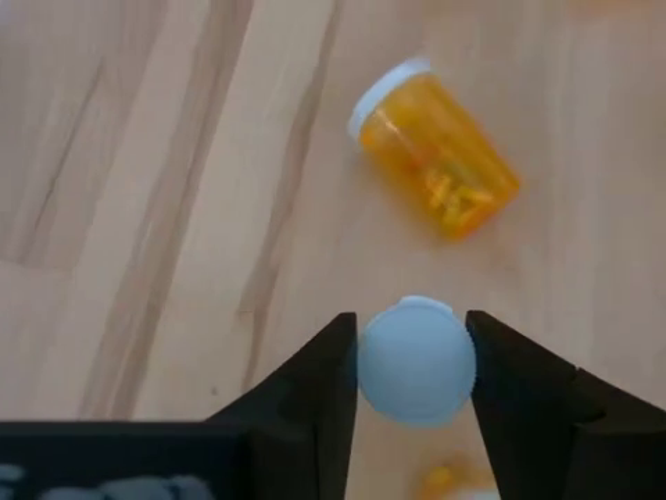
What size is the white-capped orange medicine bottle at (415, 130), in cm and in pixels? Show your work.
Actual span: about 7.4 cm
Edges: (376, 81), (485, 218)
Span in the image = sqrt((485 - 376)^2 + (218 - 81)^2) = 175 px
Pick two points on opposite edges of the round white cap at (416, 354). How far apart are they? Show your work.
Actual span: about 2.7 cm
Edges: (416, 296), (416, 424)
Span in the image = 424 - 296 = 128 px
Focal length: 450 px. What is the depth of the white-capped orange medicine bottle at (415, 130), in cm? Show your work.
Depth = focal length * actual span / span in the image = 450 * 7.4 / 175 = 19.0 cm
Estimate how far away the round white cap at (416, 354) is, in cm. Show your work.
Depth = focal length * actual span / span in the image = 450 * 2.7 / 128 = 9.5 cm
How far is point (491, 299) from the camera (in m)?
0.20
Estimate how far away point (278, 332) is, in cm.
19.7
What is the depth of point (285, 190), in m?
0.21
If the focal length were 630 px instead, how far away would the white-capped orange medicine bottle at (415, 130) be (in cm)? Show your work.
Depth = focal length * actual span / span in the image = 630 * 7.4 / 175 = 26.6 cm
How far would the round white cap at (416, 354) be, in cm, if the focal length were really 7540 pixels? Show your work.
Depth = focal length * actual span / span in the image = 7540 * 2.7 / 128 = 159.0 cm
